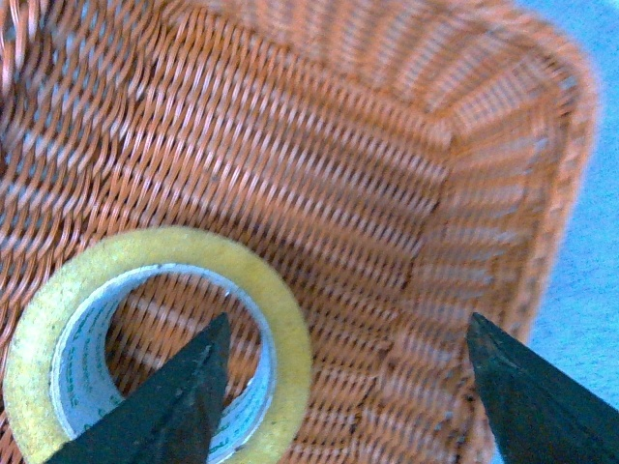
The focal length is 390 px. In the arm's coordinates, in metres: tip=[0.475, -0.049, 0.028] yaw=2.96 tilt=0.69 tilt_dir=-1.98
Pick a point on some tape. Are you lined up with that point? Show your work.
Tape: pixel (59, 391)
Spot straight below the gripper: (304, 312)
Error right in the picture: about -0.088 m
Error up in the picture: about -0.028 m
Picture right, in the arm's axes = (cos(yaw), sin(yaw)) = (cos(2.96), sin(2.96)) = (-0.984, 0.181)
Picture up, in the arm's axes = (-sin(yaw), cos(yaw)) = (-0.181, -0.984)
Move = error right * picture right + error up * picture up = -0.088 * (-0.984, 0.181) + (-0.028) * (-0.181, -0.984) = (0.092, 0.012) m
Target = tip + move = (0.475, -0.049) + (0.092, 0.012) = (0.567, -0.037) m
Length of the move = sqrt(0.092^2 + 0.012^2) = 0.093 m
Lined up (within 0.02 m)? 0.093 >= 0.02, so no
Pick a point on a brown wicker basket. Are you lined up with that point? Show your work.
Brown wicker basket: pixel (392, 149)
Spot straight below the gripper: (304, 312)
Error right in the picture: about 0.056 m
Error up in the picture: about 0.090 m
Picture right, in the arm's axes = (cos(yaw), sin(yaw)) = (cos(2.96), sin(2.96)) = (-0.984, 0.181)
Picture up, in the arm's axes = (-sin(yaw), cos(yaw)) = (-0.181, -0.984)
Move = error right * picture right + error up * picture up = 0.056 * (-0.984, 0.181) + 0.090 * (-0.181, -0.984) = (-0.071, -0.078) m
Target = tip + move = (0.475, -0.049) + (-0.071, -0.078) = (0.404, -0.127) m
Length of the move = sqrt((-0.071)^2 + (-0.078)^2) = 0.105 m
Lined up (within 0.02 m)? 0.105 >= 0.02, so no
